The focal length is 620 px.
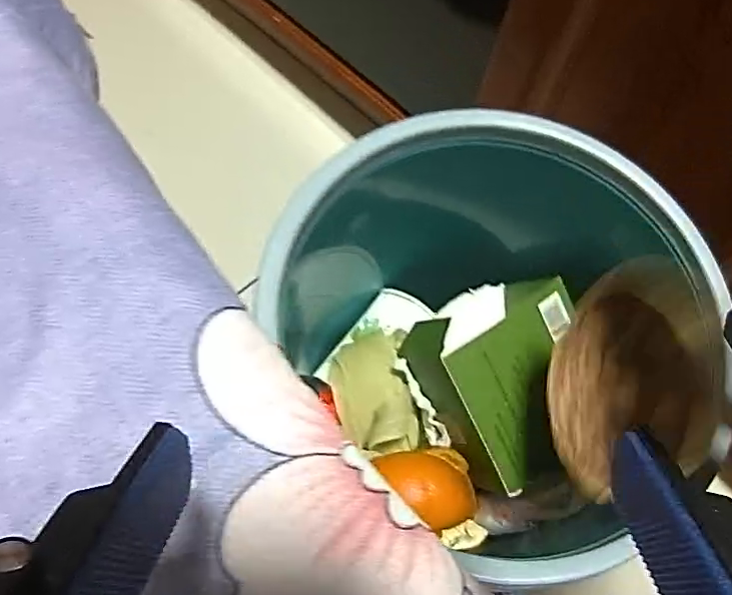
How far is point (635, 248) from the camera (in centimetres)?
32.8

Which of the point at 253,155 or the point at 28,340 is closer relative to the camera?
the point at 28,340

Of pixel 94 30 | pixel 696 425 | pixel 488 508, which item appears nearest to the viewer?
pixel 696 425

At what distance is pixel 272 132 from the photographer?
841 mm

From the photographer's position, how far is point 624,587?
612mm

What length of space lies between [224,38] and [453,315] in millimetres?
748

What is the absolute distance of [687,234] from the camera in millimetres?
293

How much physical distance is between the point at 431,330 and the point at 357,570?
20.6 centimetres

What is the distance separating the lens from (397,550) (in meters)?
0.17

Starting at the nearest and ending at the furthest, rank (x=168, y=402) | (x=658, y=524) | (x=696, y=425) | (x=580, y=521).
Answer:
(x=658, y=524) < (x=168, y=402) < (x=696, y=425) < (x=580, y=521)

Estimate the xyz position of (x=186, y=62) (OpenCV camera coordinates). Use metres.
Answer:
(-0.284, -0.364, 0.889)

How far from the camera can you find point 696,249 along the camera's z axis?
290 millimetres

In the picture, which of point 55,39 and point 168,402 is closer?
point 168,402

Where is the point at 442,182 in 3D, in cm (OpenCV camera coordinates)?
(4.3, -6.4, 34.1)

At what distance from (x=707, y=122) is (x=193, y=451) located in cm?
43.4

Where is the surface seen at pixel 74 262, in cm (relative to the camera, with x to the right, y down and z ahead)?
(-10.0, -1.1, 19.4)

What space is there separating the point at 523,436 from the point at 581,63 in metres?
0.32

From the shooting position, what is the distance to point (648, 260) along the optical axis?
12.31 inches

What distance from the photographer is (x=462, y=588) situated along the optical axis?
0.541ft

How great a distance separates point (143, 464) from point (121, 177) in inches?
5.72

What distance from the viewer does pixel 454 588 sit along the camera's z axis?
163mm

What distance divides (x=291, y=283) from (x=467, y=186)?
131mm

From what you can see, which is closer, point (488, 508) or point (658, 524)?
point (658, 524)
